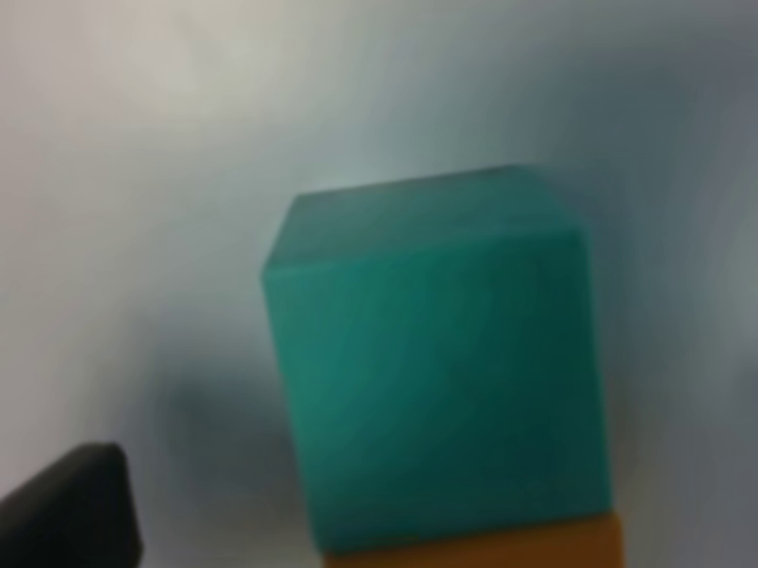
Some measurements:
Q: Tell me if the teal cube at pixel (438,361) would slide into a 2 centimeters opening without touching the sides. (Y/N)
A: N
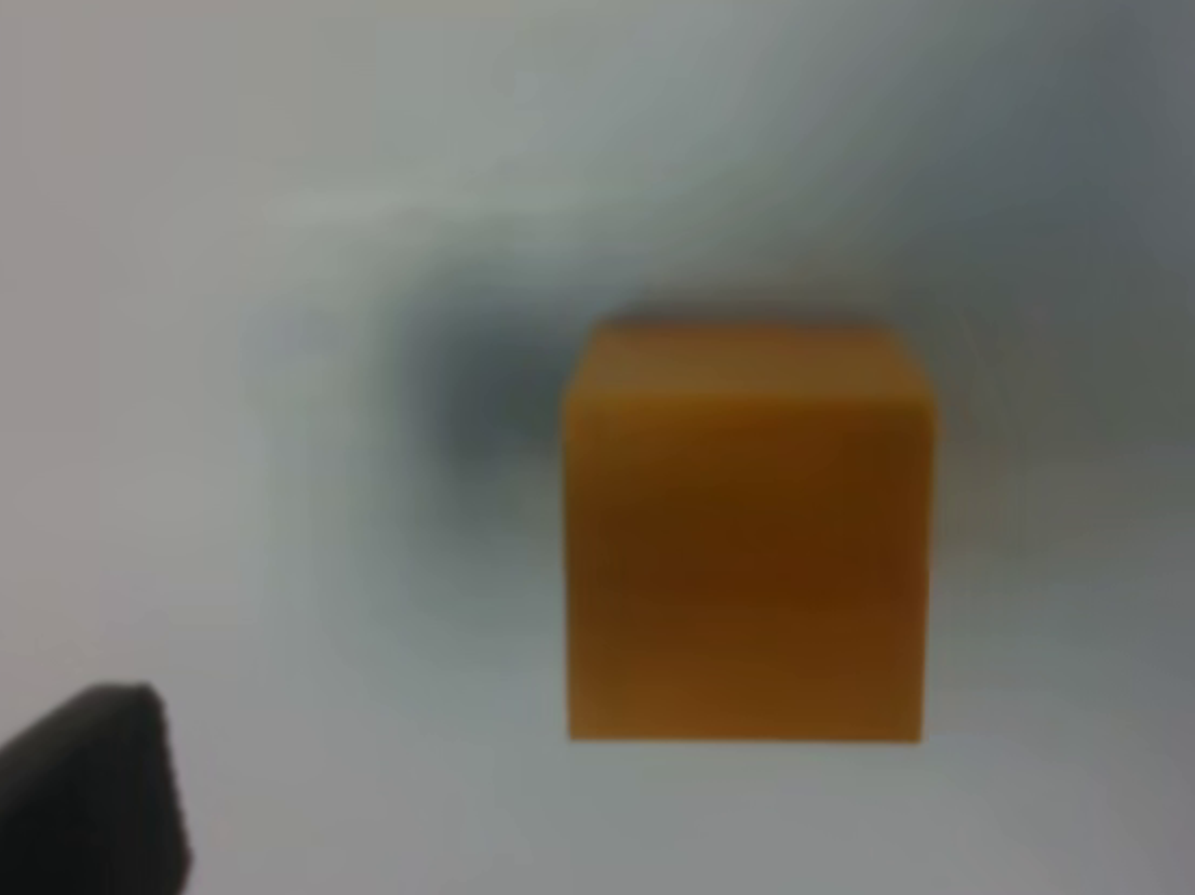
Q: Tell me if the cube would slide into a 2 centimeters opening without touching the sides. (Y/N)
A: N
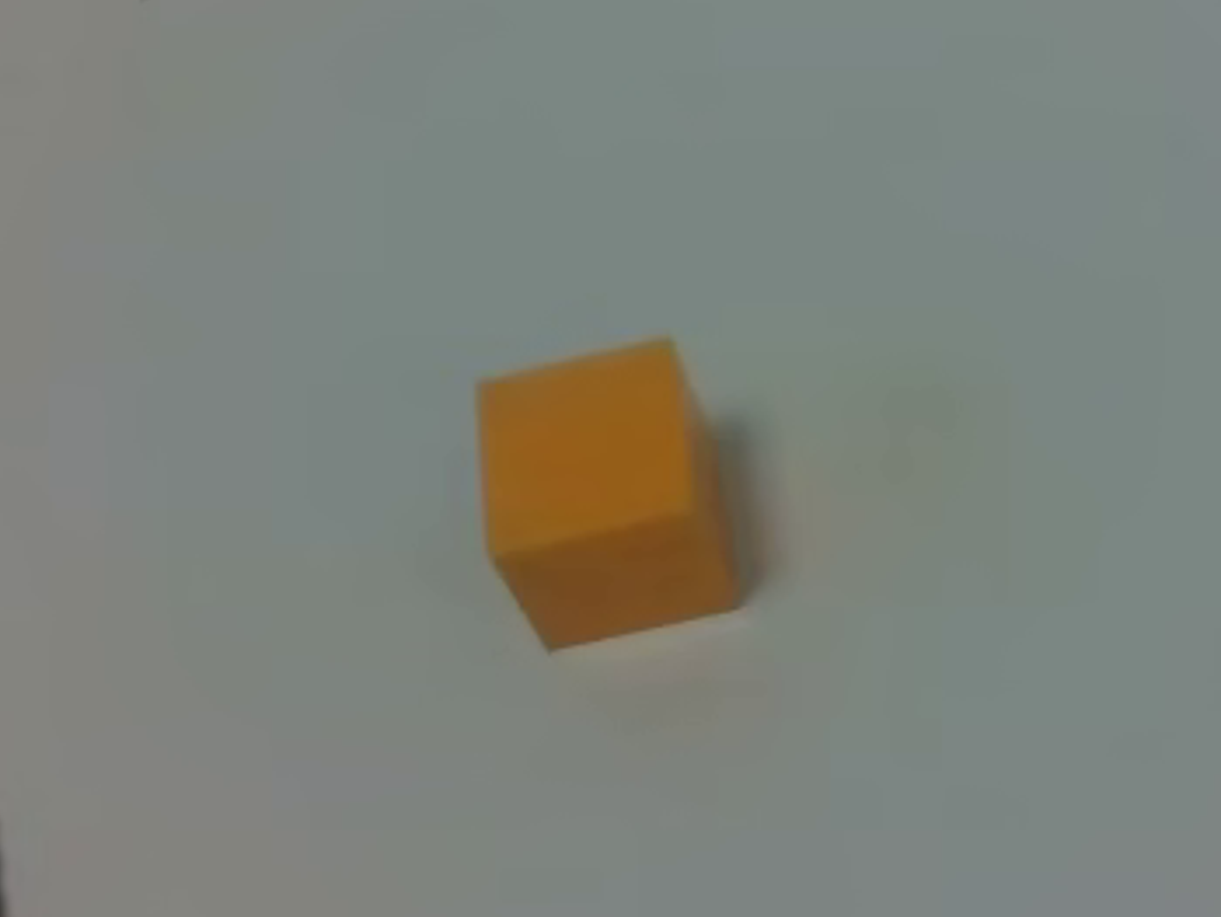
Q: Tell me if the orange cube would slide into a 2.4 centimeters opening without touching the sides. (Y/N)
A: N
